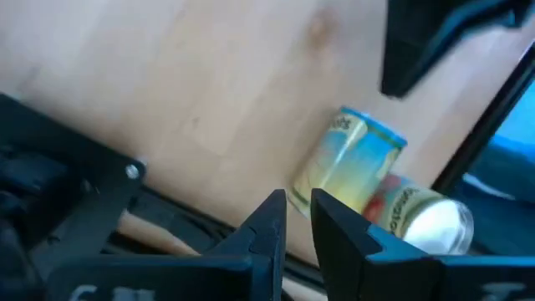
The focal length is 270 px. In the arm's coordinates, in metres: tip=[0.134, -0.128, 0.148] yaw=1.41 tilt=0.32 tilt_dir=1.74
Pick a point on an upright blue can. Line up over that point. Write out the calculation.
Upright blue can: at (355, 163)
Spot straight below the gripper: (230, 134)
Gap right in the picture ≈ 0.091 m
Gap up in the picture ≈ -0.017 m
Picture right, in the arm's axes = (cos(yaw), sin(yaw)) = (cos(1.41), sin(1.41)) = (0.160, 0.987)
Picture up, in the arm's axes = (-sin(yaw), cos(yaw)) = (-0.987, 0.160)
Move = gap right × picture right + gap up × picture up = 0.091 × (0.160, 0.987) + (-0.017) × (-0.987, 0.160) = (0.031, 0.087) m
Goal = tip + move = (0.134, -0.128) + (0.031, 0.087) = (0.165, -0.041) m
Distance to move = √(0.031² + 0.087²) = 0.092 m
Lined up before the move (within 0.02 m)? 0.092 ≥ 0.02, so no
